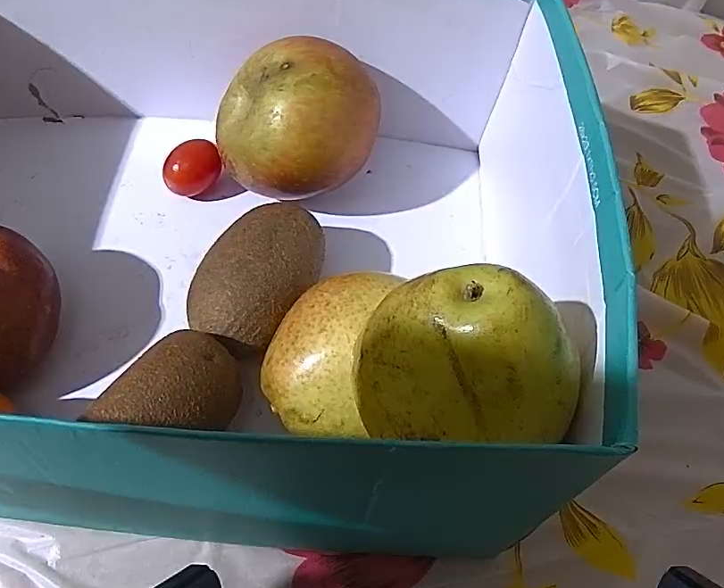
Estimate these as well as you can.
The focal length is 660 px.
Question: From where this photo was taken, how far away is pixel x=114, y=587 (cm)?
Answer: Its depth is about 20.3 centimetres.

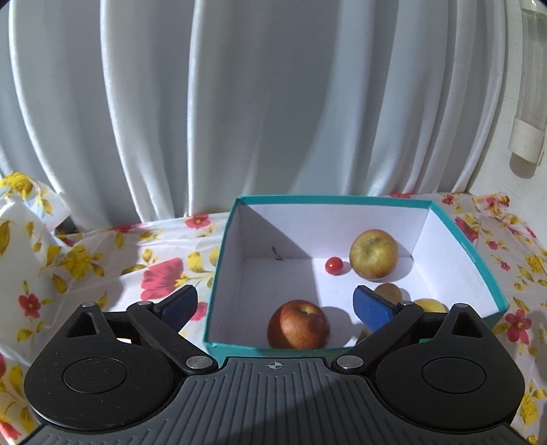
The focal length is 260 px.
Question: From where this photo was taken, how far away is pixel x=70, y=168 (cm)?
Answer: Its depth is about 33.3 centimetres.

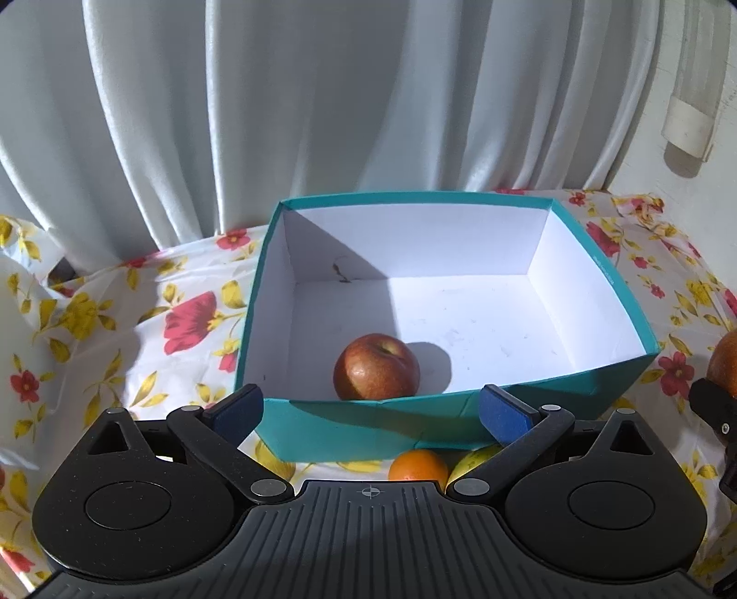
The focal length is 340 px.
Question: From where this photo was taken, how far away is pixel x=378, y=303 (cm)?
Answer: Its depth is about 36.1 centimetres.

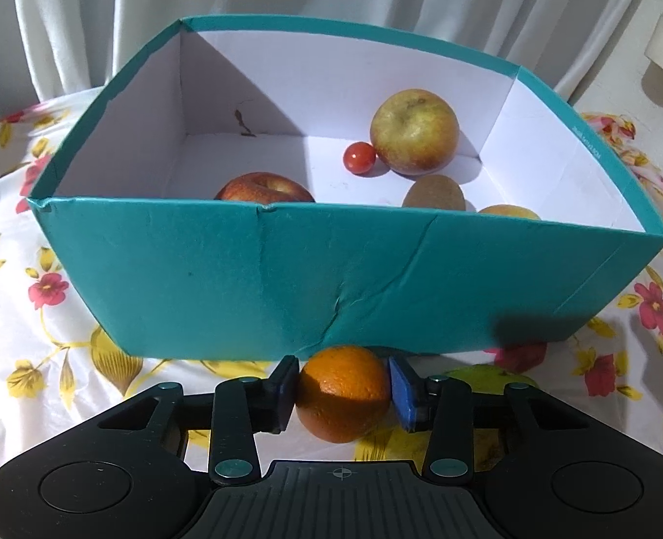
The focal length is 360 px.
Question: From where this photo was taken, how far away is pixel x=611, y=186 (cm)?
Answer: Its depth is about 17.8 centimetres.

